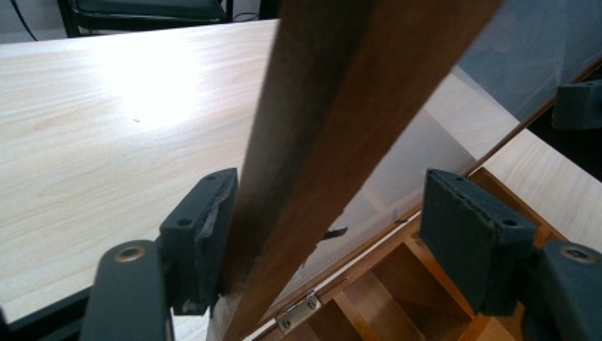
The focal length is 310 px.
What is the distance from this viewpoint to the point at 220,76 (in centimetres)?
33.3

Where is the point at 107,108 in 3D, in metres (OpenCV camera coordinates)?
(-0.166, -0.053, 0.263)

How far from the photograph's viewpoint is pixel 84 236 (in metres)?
0.19

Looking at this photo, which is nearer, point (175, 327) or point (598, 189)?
point (175, 327)

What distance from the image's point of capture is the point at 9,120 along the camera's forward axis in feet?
0.76

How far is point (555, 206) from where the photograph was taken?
0.36 meters

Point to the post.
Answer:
(334, 142)

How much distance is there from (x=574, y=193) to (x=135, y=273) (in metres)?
0.50

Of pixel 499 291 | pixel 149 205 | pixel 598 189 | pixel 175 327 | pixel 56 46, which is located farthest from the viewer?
pixel 598 189

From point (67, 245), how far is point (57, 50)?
0.681ft

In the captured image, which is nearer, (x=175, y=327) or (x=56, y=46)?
(x=175, y=327)

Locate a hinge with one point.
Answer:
(298, 313)

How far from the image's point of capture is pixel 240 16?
1329mm

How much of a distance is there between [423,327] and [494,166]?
24.4 cm

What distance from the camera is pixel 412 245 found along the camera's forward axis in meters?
0.21

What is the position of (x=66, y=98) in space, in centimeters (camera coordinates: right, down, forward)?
(-19.8, -6.1, 25.7)

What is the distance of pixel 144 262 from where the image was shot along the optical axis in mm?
65

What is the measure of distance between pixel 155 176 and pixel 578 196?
0.48 metres

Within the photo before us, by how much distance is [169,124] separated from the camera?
0.890ft
